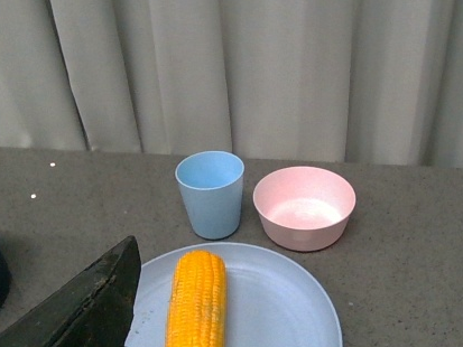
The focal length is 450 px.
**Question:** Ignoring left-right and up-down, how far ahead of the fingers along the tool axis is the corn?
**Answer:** around 0.193 metres

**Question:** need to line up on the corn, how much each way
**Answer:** left 0.077 metres, down 0.241 metres

